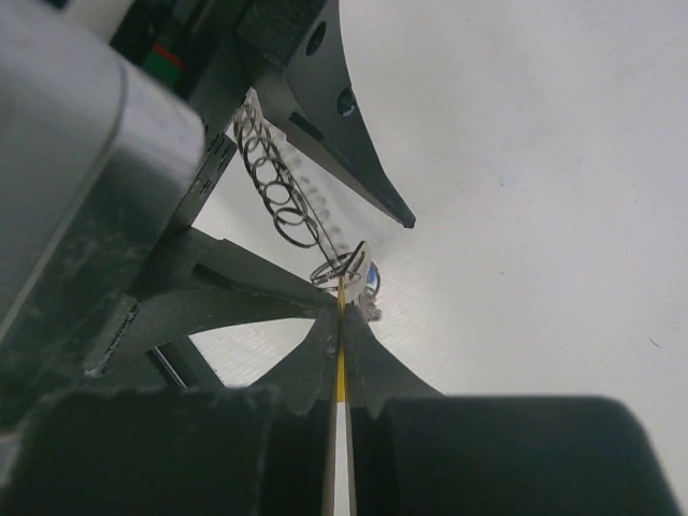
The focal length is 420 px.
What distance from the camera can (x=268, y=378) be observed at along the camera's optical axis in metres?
0.085

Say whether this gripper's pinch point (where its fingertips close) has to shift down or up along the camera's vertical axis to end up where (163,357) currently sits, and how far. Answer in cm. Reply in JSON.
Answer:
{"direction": "down", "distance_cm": 6.7}

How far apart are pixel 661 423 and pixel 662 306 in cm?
12.0

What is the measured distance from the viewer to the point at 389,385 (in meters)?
0.080

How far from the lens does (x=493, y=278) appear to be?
0.386 meters

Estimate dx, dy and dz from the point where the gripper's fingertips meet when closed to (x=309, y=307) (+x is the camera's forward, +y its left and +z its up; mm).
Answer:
(6, 12, 1)

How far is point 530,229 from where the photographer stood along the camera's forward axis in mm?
384

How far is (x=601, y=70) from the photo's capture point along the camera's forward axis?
0.374 m

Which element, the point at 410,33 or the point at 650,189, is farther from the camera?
the point at 650,189

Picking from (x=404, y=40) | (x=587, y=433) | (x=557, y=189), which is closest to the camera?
(x=587, y=433)

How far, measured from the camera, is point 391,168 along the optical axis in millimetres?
368

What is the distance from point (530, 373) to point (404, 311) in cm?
14.0

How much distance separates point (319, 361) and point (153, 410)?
6.2 centimetres

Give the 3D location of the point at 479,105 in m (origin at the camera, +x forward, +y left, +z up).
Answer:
(0.368, -0.119, 0.137)

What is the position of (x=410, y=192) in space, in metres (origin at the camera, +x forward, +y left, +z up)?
(0.371, -0.058, 0.061)

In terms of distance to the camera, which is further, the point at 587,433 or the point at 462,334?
the point at 462,334

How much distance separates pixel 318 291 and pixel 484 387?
0.293 meters

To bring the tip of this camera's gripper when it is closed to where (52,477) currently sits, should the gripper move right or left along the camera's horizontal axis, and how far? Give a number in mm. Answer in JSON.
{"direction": "left", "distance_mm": 20}

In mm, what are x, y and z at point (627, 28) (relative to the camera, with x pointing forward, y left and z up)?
(373, -253, 209)

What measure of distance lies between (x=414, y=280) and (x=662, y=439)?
0.309 m

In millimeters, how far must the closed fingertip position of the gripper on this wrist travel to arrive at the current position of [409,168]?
248

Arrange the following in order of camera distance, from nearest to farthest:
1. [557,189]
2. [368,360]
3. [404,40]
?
[368,360], [404,40], [557,189]

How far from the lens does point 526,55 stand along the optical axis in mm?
368

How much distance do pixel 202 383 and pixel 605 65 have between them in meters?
0.461

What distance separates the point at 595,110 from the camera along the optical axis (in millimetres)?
377

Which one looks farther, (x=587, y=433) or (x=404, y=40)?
(x=404, y=40)

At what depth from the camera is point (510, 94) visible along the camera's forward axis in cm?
36.9
